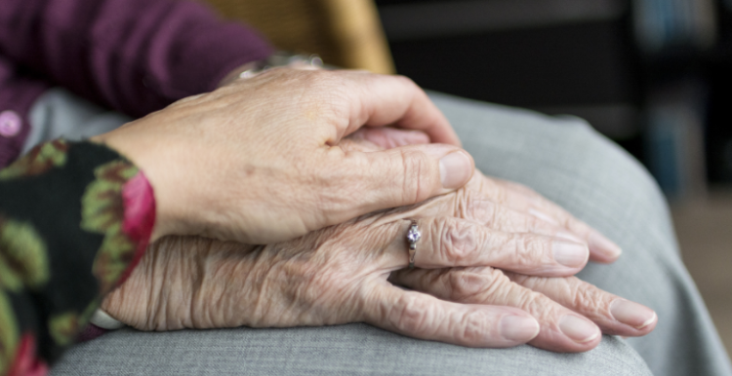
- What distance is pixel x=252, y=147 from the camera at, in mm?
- The depth is 289 millimeters.
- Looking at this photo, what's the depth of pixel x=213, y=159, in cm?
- Roughly 28.3 centimeters.
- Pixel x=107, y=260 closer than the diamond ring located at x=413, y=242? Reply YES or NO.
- YES
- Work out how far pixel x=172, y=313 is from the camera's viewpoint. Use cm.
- That's 30.6 centimeters.
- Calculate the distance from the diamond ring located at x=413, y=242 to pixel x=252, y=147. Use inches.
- Somewhere around 2.9 inches.
